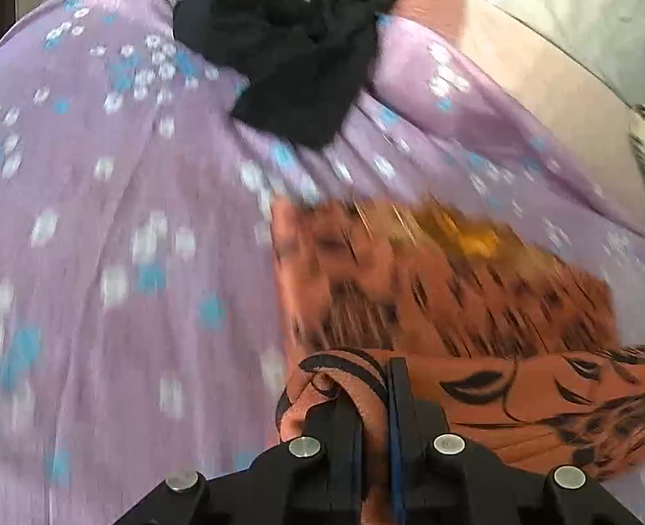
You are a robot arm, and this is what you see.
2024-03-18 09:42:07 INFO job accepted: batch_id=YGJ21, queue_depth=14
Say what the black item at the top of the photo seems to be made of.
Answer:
It seems to be made of soft fabric.
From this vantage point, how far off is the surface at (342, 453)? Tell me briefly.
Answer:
Depth: 7.9 cm.
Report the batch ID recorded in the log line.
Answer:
The batch ID is YGJ21.
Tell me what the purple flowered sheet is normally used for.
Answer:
Covering a bed
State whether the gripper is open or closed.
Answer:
The gripper is closed on a fold of orange patterned cloth.
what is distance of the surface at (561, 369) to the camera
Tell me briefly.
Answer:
Somewhere near 14.7 cm.
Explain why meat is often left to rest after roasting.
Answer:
Resting lets the juices settle back through the meat, so less is lost when it is carved.
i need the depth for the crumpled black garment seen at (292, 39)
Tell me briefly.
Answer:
39.3 cm or so.
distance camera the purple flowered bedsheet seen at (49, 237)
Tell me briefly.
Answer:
I'd say 25.5 cm.
